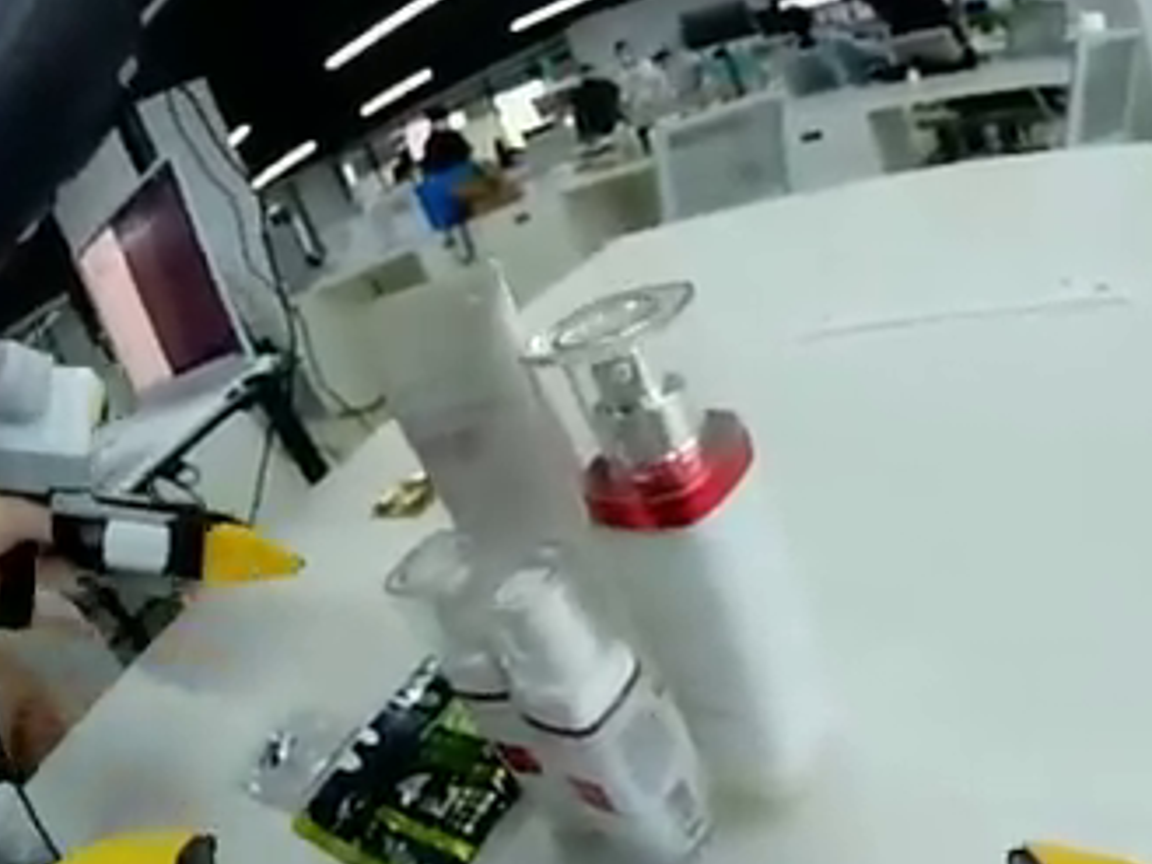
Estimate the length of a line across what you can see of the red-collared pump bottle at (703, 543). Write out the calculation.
True span ≈ 4.6 cm
Edge pixels: (610, 578), (777, 517)
Span in the image = √((777 - 610)² + (578 - 517)²) = 178 px
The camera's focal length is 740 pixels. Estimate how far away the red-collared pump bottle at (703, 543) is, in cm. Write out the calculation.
Distance from the camera = focal length · true span / span in the image = 740 · 4.6 / 178 = 19.1 cm
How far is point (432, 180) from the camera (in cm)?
287.3
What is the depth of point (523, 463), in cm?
20.1
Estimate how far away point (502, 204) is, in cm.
280.5
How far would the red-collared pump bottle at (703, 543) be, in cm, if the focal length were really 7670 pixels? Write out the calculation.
Distance from the camera = focal length · true span / span in the image = 7670 · 4.6 / 178 = 198.2 cm
